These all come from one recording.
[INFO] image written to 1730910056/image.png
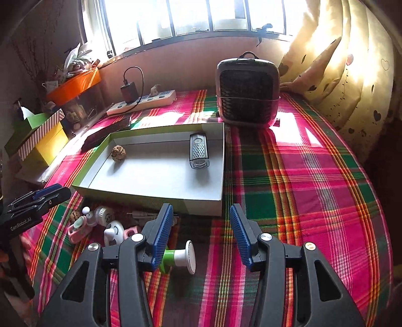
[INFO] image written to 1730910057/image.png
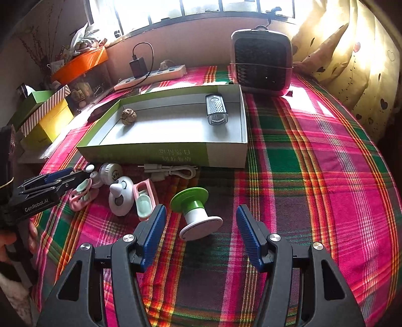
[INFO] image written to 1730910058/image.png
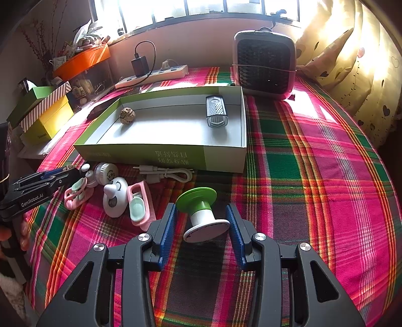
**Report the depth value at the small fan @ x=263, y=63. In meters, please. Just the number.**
0.201

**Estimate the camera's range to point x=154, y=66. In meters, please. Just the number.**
0.517

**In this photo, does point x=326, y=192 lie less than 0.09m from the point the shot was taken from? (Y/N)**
N.

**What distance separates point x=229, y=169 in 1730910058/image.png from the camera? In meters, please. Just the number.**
0.152

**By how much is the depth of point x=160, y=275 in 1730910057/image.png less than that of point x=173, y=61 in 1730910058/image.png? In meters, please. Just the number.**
0.340

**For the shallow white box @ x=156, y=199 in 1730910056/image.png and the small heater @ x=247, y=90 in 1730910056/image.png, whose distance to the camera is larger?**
small heater

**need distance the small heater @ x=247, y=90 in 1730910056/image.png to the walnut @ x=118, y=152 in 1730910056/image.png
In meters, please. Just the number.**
0.252

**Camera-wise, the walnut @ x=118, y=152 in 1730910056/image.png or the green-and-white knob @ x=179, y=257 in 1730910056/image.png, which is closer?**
green-and-white knob

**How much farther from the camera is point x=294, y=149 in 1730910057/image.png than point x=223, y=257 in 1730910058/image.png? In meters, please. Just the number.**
0.059

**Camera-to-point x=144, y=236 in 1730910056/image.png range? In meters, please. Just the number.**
0.076

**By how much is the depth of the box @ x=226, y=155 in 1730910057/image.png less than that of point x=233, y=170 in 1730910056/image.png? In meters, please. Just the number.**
0.071

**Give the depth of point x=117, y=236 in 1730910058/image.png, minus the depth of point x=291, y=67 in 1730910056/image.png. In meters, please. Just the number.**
-0.237

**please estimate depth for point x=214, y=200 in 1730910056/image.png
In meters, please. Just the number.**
0.148

